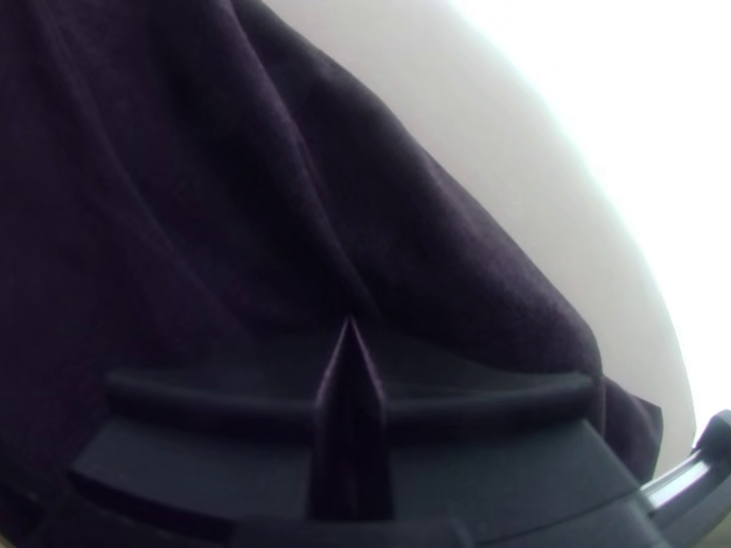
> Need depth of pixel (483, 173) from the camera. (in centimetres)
Roughly 12.2 cm.
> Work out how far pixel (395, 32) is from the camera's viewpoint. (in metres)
It's about 0.120 m away.
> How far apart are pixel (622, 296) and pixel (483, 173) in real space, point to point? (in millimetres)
Approximately 112 mm.
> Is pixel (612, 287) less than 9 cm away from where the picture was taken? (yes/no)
no
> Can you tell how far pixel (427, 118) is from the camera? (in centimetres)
Looks like 11.7 cm.
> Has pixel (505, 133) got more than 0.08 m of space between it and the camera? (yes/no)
yes
